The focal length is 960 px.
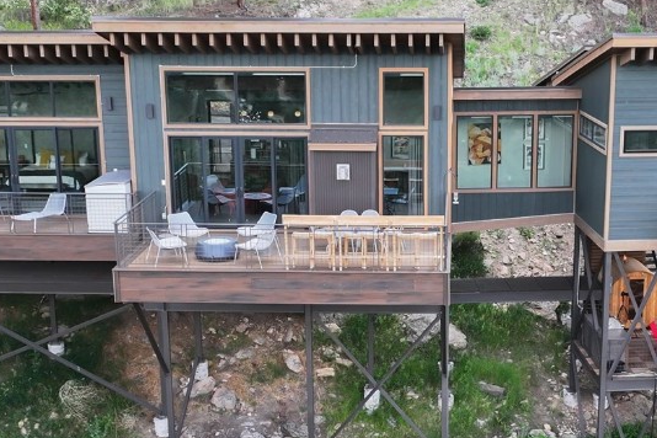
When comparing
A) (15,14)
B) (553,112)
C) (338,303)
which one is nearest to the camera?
(338,303)

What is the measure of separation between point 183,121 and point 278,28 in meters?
2.48

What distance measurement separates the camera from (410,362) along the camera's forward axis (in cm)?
1941

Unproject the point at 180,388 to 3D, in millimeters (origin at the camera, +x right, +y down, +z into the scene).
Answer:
(-2850, 3273, 18673)

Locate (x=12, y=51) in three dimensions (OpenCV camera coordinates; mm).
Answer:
(-5597, -2982, 17543)

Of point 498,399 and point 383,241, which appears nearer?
point 383,241

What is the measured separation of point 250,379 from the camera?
18.9 m

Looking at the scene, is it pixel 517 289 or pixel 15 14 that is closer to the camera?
pixel 517 289

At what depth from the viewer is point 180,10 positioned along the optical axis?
29.9 meters

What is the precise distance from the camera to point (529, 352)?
2008cm

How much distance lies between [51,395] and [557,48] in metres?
18.8

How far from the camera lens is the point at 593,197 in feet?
57.3

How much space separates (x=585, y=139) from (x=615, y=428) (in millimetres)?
5719

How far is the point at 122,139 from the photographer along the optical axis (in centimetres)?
1793

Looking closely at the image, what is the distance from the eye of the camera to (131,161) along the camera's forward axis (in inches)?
689

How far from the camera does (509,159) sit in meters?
18.7

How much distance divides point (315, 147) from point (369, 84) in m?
1.44

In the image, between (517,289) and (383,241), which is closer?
(383,241)

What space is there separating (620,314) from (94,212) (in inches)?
397

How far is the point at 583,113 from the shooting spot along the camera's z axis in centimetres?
1802

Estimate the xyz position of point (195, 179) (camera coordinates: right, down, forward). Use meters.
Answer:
(-2.38, -0.71, 17.41)

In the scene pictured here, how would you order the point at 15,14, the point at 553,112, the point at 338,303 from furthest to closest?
the point at 15,14, the point at 553,112, the point at 338,303

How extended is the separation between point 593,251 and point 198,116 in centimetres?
811
